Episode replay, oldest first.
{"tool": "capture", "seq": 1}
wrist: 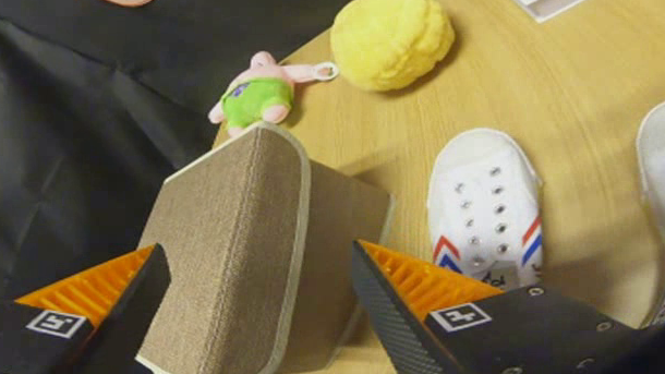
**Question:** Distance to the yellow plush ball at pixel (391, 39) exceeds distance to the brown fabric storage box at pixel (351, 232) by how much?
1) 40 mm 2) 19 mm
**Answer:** 1) 40 mm

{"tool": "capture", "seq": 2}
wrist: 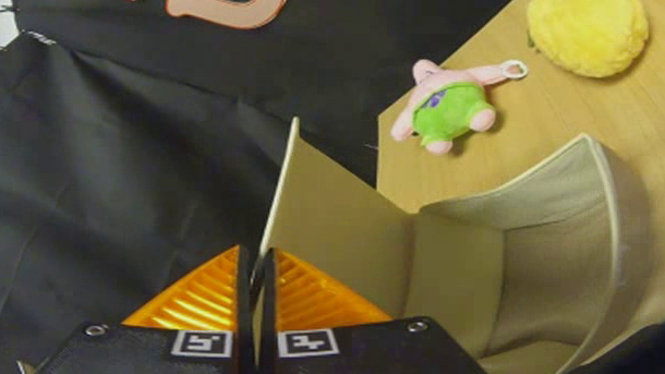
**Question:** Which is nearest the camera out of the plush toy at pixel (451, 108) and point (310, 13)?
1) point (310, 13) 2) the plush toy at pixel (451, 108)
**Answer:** 2) the plush toy at pixel (451, 108)

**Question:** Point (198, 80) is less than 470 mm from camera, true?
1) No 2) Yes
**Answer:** 1) No

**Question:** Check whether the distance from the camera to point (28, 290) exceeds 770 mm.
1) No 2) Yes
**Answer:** 1) No

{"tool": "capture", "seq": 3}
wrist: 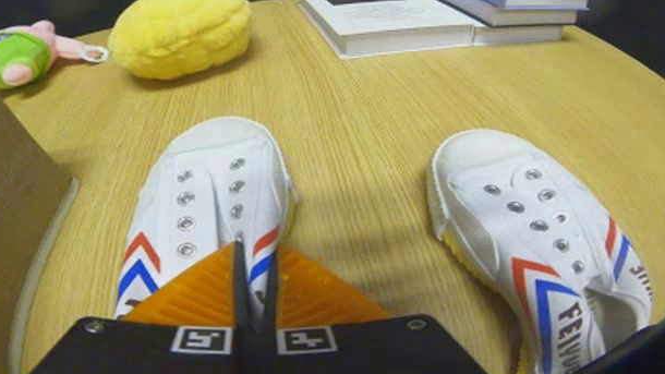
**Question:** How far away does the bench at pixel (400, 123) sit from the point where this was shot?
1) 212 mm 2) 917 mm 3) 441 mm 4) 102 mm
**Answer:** 1) 212 mm

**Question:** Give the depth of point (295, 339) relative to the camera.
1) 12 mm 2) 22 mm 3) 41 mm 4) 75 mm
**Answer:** 4) 75 mm

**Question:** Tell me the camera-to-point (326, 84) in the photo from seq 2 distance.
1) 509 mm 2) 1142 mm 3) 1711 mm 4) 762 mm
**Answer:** 4) 762 mm

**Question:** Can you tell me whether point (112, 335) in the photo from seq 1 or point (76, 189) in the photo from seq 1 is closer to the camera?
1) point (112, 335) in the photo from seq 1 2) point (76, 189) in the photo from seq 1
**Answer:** 1) point (112, 335) in the photo from seq 1

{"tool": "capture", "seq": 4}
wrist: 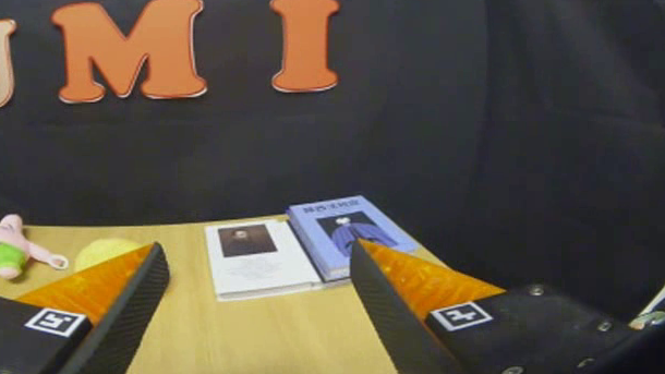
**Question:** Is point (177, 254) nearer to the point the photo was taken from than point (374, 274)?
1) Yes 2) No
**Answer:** 2) No

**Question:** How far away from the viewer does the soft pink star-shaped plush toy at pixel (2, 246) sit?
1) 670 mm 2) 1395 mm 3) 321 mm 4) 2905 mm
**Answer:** 3) 321 mm

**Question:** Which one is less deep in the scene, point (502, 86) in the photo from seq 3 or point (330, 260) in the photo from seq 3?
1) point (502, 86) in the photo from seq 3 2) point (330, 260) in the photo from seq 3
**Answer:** 2) point (330, 260) in the photo from seq 3

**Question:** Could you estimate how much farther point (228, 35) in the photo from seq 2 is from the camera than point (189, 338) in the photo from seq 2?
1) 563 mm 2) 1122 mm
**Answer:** 1) 563 mm

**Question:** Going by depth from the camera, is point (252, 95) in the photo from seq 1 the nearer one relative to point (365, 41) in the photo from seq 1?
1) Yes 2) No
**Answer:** 2) No

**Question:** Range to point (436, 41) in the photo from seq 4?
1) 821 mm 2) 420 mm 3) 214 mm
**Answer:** 1) 821 mm

